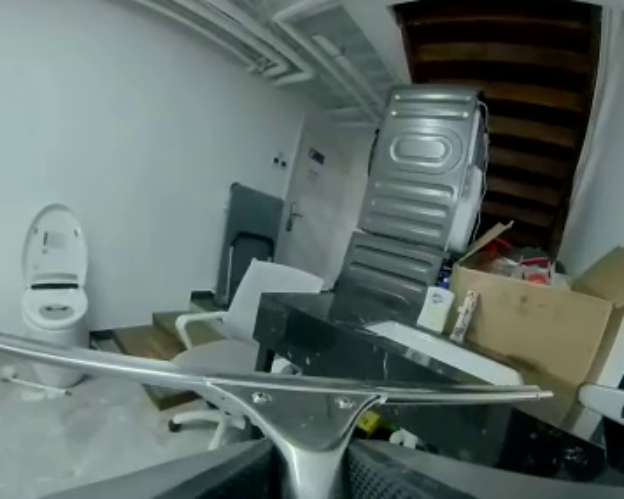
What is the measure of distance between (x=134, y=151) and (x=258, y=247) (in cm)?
140.5

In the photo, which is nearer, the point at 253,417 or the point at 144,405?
the point at 253,417

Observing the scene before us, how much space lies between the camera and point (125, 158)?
1733mm

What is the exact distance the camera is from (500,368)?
0.64m

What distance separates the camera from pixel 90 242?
159.7 cm

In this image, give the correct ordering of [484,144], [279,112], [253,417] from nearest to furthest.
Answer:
[253,417] → [484,144] → [279,112]

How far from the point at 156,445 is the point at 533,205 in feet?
11.76

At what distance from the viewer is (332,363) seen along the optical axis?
59.2cm

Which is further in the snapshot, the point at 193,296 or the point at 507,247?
the point at 193,296

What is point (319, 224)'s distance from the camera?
3.70m

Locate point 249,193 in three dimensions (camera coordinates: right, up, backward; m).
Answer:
(-0.580, 0.540, -2.509)

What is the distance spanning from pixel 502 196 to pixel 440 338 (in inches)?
95.98

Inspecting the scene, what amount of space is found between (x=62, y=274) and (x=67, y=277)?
0.04 metres

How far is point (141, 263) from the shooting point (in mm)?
1917

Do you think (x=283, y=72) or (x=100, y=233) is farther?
(x=283, y=72)

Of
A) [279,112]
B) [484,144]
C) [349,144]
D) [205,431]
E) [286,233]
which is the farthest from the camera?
[349,144]

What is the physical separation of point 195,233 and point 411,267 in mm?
1837

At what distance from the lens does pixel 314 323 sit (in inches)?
25.42

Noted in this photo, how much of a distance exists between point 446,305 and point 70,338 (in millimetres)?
1923

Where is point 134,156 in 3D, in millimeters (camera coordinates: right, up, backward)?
(-1303, 750, -1783)

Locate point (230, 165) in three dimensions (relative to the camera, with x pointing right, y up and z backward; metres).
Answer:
(-0.753, 0.809, -2.469)

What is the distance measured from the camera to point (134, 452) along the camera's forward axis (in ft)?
2.77

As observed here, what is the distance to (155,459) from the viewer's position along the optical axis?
848 mm
